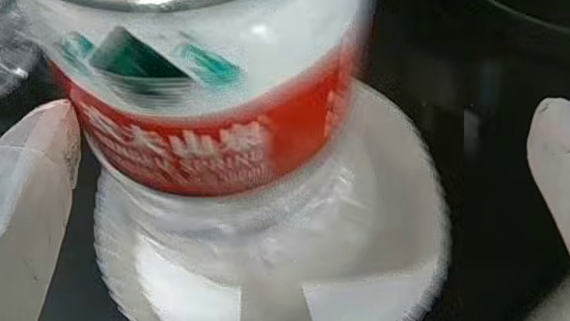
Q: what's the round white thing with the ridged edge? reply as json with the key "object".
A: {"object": "dish"}
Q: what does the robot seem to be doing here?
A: handling a bottle over a white dish
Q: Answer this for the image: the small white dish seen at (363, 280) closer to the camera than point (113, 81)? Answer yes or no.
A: no
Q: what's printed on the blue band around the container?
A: the band is actually red, with white lettering on it.
